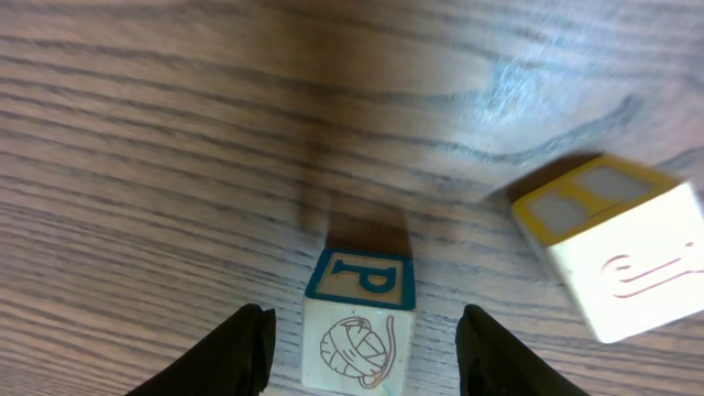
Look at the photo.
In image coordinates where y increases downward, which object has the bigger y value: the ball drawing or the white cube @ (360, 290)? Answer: the ball drawing
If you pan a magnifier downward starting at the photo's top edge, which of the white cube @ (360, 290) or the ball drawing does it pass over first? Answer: the white cube
